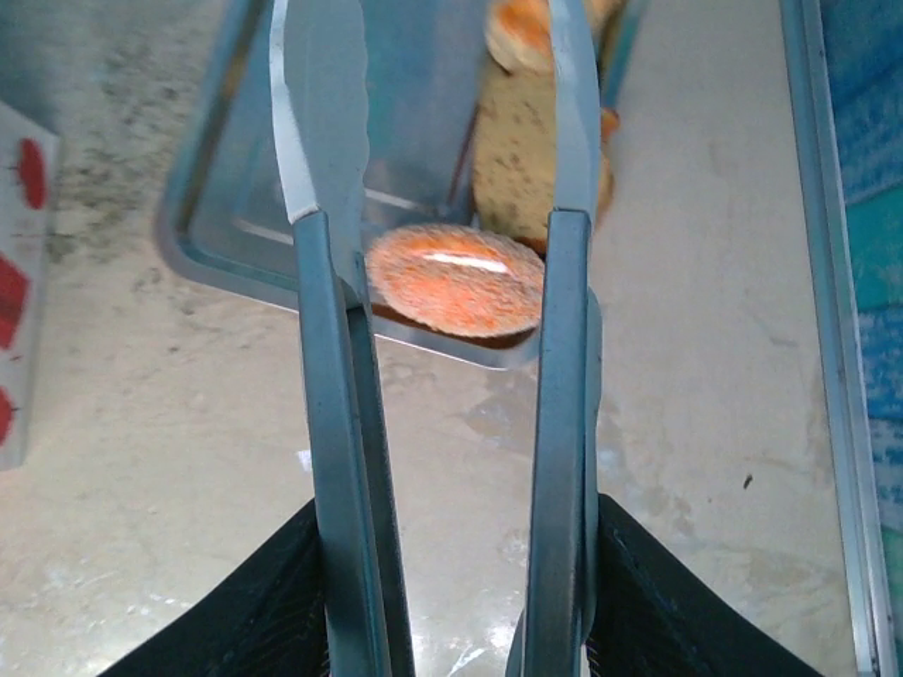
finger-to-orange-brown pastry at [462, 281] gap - 216 mm
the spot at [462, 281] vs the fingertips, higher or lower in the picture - higher
